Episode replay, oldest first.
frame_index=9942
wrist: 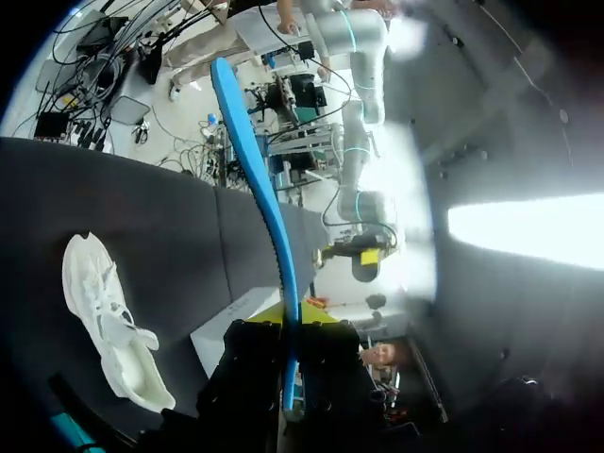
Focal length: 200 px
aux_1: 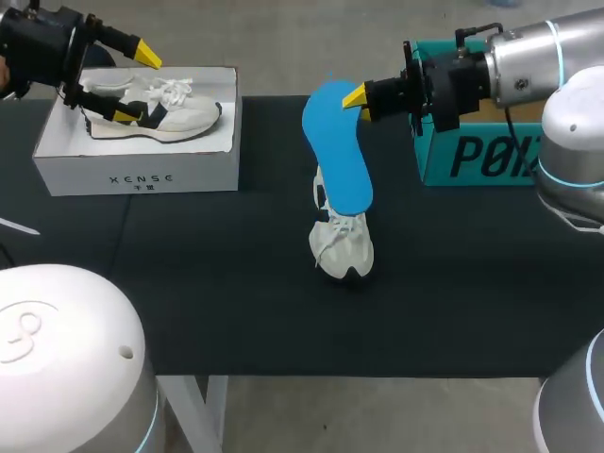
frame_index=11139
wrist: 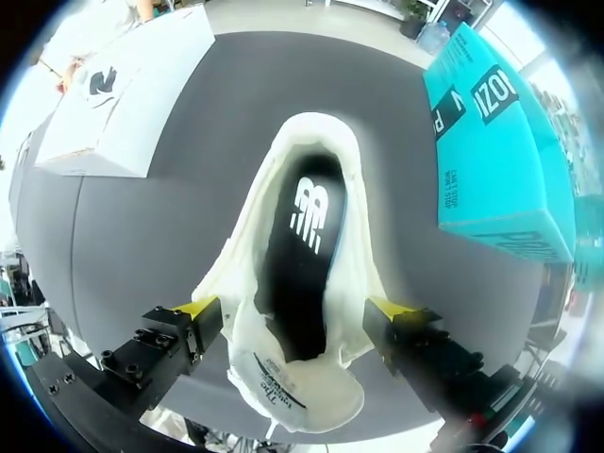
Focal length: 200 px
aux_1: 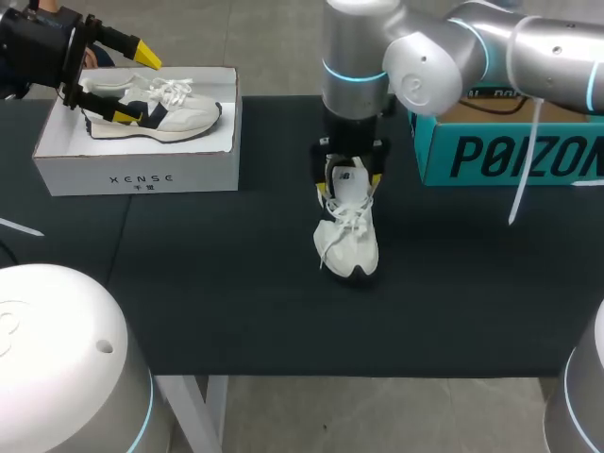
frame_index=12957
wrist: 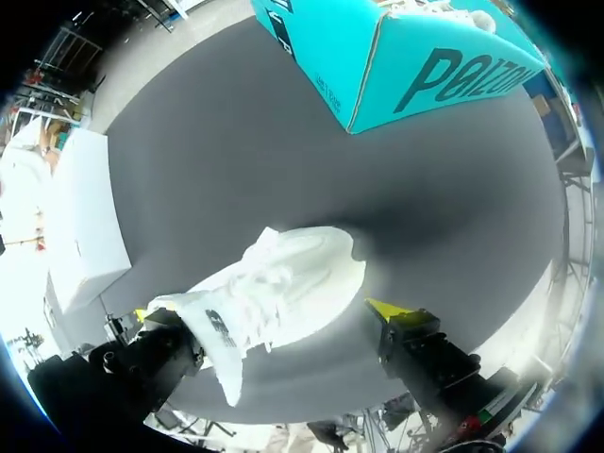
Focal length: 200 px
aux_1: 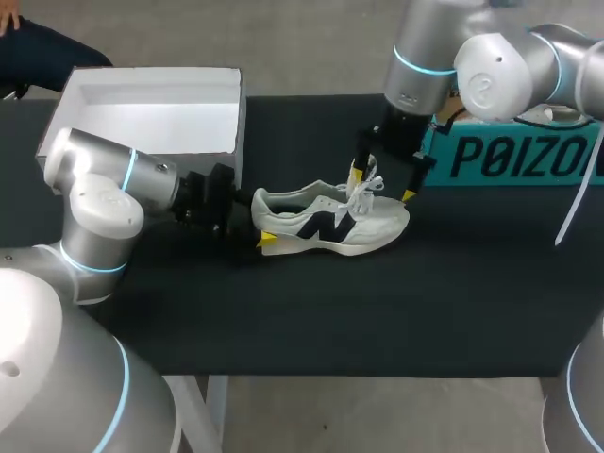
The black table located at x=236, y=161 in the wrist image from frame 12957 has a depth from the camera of 0.7 ft.
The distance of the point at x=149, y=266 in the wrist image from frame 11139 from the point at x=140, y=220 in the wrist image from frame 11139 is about 0.2 ft.
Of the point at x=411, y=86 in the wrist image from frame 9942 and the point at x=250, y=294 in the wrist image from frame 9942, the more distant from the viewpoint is the point at x=411, y=86 in the wrist image from frame 9942.
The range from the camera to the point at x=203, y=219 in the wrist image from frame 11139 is 0.7 ft.
